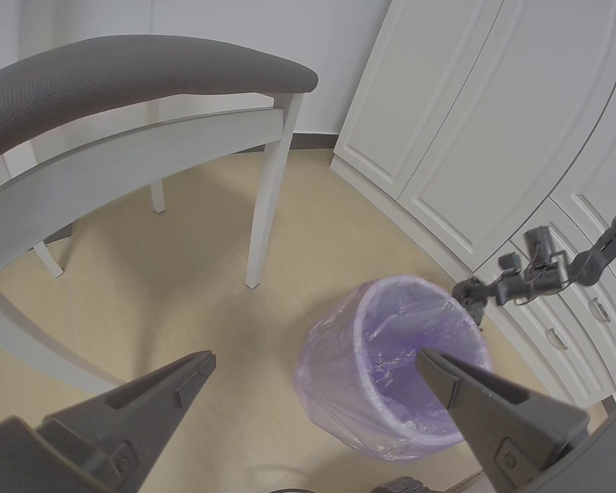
From the lens, the spot at pixel (x=160, y=66) is about 3.0 inches away.
The estimated depth of the spot at pixel (x=437, y=368) from the camera is 2.7 inches.
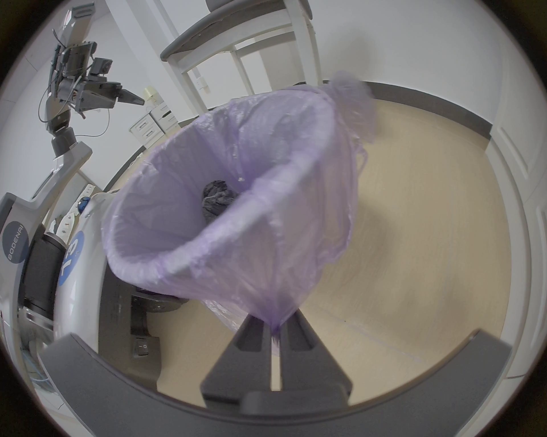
From the lens, the spot at pixel (x=394, y=276) is about 7.8 inches away.
The estimated depth of the spot at pixel (x=169, y=164) from the camera is 6.6 inches.
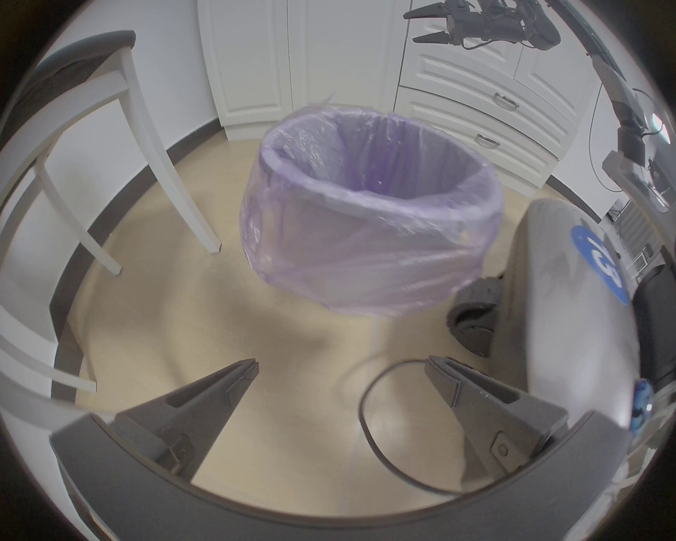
From the lens, the spot at pixel (x=196, y=251) is about 14.1 inches away.
The estimated depth of the spot at pixel (x=363, y=237) from the camera is 4.0 inches.
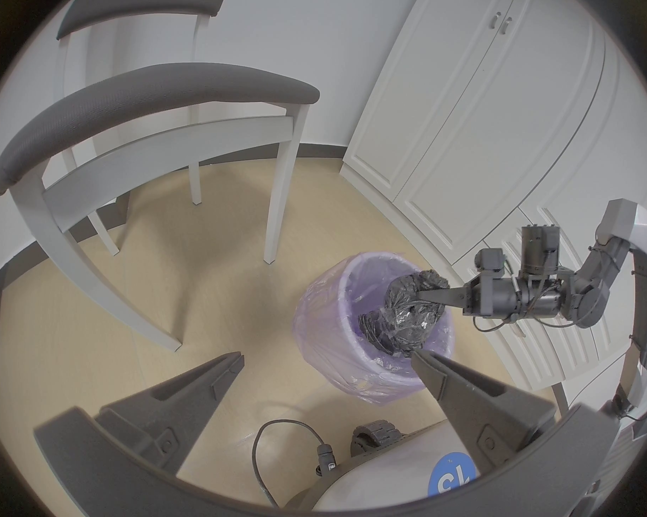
From the lens, the spot at pixel (x=270, y=119) is about 7.9 inches away.
The estimated depth of the spot at pixel (x=226, y=321) from the camera is 15.0 inches.
